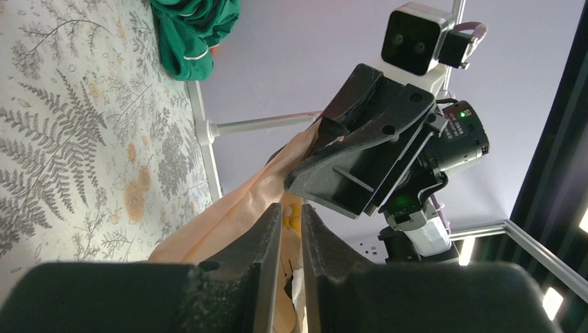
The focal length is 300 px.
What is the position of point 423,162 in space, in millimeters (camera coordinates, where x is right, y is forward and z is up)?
(123, 287, 7)

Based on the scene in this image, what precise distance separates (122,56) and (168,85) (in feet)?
0.519

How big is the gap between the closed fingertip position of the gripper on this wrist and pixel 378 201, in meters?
0.096

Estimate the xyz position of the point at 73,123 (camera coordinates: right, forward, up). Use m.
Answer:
(-0.184, 0.243, 0.038)

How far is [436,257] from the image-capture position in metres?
0.504

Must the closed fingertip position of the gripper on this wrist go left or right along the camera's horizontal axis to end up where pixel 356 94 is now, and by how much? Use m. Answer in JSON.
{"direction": "right", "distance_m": 0.046}

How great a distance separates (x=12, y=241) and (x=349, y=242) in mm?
854

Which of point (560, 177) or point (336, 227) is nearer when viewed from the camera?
point (336, 227)

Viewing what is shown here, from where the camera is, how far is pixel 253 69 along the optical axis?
0.712 meters

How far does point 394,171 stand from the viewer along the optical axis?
0.720 feet

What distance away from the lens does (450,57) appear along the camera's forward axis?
0.710ft

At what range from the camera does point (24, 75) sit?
0.201 meters

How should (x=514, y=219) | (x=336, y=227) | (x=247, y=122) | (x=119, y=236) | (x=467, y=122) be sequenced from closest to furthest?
1. (x=467, y=122)
2. (x=119, y=236)
3. (x=247, y=122)
4. (x=336, y=227)
5. (x=514, y=219)

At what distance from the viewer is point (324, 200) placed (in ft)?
0.608

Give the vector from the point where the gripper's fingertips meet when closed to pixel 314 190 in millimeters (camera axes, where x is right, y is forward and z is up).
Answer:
(13, 26, 7)

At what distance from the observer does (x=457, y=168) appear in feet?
0.987

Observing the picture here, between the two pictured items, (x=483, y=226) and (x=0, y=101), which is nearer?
(x=0, y=101)

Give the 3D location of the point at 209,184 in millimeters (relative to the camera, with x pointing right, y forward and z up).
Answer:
(-202, 695, -35)

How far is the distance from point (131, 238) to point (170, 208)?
0.127 meters

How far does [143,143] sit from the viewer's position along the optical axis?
14.60 inches

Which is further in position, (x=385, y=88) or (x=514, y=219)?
(x=514, y=219)

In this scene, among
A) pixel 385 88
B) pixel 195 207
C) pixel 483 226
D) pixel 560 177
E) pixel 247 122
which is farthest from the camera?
pixel 560 177

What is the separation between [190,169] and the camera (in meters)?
0.562

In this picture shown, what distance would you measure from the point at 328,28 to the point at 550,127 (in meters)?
2.327

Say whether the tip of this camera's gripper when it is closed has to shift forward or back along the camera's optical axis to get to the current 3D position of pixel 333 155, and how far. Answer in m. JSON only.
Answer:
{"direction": "forward", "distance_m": 0.021}

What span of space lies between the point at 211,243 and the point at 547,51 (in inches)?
38.27

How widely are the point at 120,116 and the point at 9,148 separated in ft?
0.485
